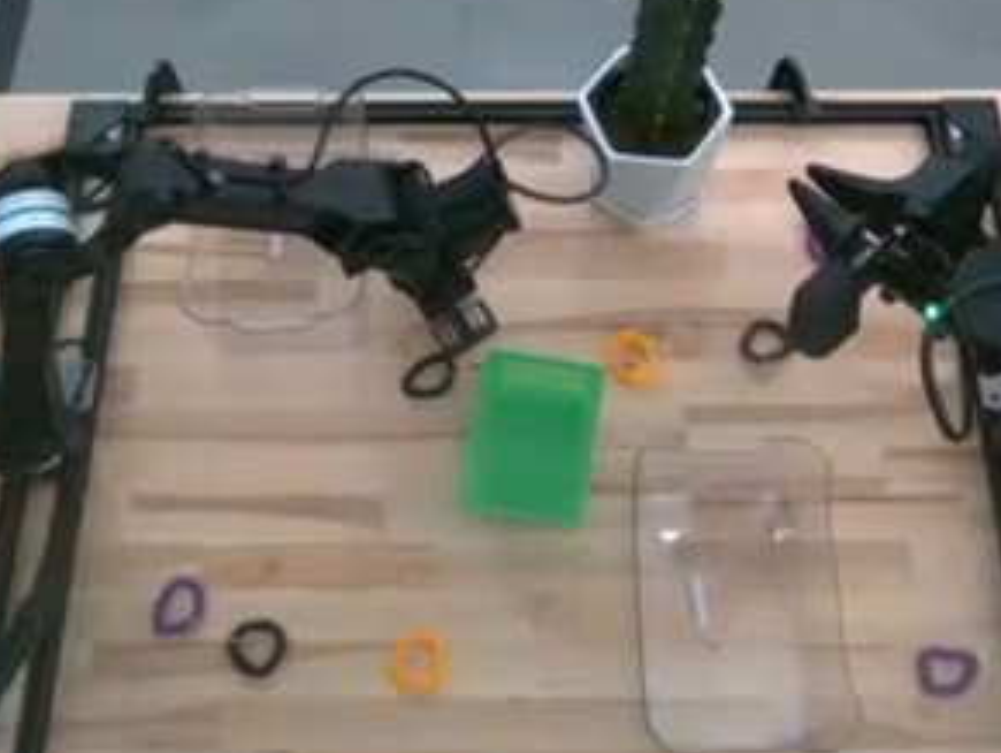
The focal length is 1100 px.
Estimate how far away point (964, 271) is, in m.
0.68
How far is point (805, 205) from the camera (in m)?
0.76
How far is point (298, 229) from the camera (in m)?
0.83
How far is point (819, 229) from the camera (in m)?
0.75
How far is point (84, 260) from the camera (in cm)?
72.1
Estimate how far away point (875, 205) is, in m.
0.75
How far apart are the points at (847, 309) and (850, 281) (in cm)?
1.9
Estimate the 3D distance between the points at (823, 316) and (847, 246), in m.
0.06
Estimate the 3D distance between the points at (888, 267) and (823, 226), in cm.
5.7
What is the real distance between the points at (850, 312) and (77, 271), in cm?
50.6
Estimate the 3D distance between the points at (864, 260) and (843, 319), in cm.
4.1
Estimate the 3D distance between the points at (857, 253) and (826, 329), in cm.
6.4
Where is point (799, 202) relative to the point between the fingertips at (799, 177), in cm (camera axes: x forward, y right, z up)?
-1.3, -0.3, -1.8
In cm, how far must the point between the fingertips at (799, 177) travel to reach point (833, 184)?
2.5
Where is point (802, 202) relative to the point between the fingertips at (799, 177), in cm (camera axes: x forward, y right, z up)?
-1.8, -0.2, -1.8
